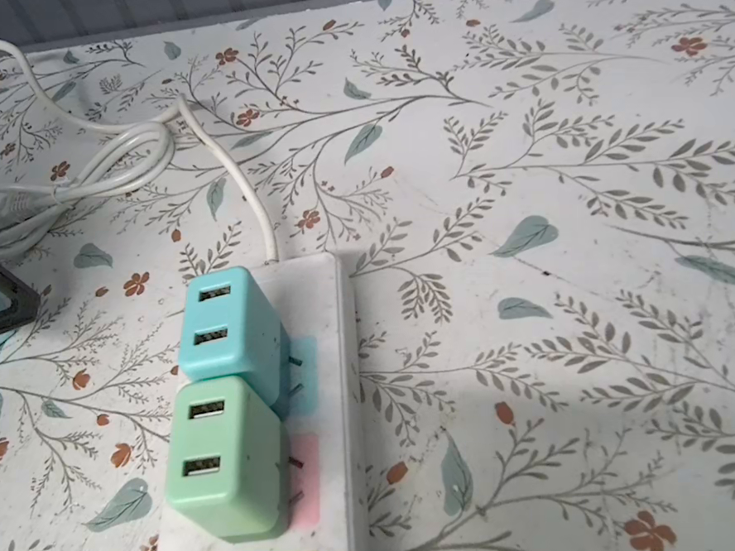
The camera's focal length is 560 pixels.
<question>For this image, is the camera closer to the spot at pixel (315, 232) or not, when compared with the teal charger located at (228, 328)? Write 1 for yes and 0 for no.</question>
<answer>0</answer>
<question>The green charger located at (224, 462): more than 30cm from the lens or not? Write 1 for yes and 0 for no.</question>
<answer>0</answer>
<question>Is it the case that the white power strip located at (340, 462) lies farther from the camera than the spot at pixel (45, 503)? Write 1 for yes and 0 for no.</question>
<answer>0</answer>
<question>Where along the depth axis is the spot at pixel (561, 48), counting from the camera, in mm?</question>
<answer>It's roughly 350mm from the lens.</answer>
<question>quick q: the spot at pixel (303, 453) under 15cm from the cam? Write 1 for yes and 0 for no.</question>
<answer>0</answer>
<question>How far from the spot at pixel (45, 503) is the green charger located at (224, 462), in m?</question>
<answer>Just about 0.154m.</answer>
